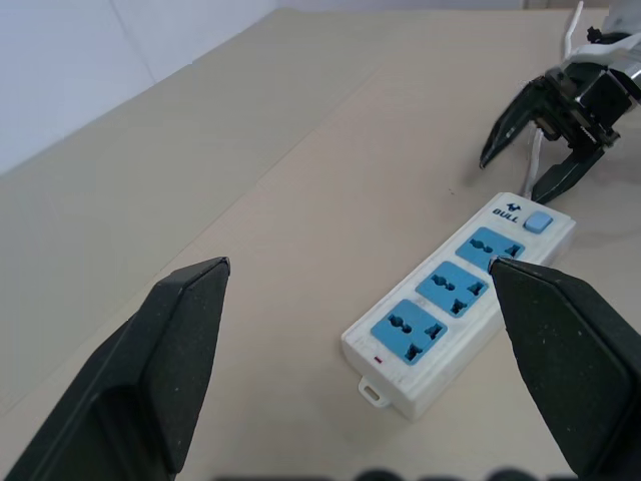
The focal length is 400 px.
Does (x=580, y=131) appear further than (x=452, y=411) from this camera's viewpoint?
Yes

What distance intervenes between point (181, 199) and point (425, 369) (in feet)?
1.050

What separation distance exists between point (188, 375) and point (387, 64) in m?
0.582

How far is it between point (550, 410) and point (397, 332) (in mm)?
160

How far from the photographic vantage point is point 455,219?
0.332 m

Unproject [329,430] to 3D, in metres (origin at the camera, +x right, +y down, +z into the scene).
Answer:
(0.005, 0.111, 0.232)

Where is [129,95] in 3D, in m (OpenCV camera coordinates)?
(-0.314, -0.241, 0.645)

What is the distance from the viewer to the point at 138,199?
1.467 feet

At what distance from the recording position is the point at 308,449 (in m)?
0.227

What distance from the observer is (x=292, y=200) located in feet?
1.285

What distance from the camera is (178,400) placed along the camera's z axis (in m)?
0.070

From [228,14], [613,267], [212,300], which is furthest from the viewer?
[228,14]

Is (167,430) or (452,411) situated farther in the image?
(452,411)

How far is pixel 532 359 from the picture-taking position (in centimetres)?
8.3

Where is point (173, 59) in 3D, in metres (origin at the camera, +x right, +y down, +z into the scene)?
(-0.257, -0.321, 0.688)

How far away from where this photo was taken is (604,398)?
0.205ft

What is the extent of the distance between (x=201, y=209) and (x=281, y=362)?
0.206m

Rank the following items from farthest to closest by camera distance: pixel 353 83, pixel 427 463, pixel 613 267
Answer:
pixel 353 83, pixel 613 267, pixel 427 463

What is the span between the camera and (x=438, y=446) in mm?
215

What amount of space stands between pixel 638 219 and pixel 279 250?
282mm

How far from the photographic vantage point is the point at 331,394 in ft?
0.811

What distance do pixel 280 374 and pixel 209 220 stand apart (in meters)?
0.191
